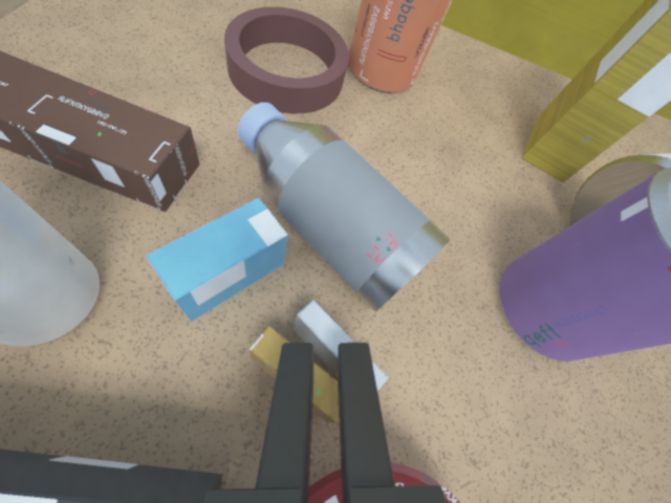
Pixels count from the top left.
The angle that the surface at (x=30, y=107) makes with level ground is 0 degrees.
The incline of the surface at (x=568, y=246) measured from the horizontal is 90 degrees.
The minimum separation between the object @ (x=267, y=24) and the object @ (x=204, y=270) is 0.110m.
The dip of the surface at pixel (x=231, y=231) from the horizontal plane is 0 degrees.
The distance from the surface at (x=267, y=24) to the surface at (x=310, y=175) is 0.191m.
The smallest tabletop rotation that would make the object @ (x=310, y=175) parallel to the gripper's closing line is 46 degrees.
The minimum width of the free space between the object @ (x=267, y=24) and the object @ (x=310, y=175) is 0.035m.
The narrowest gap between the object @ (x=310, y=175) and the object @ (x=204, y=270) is 0.010m.
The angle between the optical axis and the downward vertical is 28 degrees.
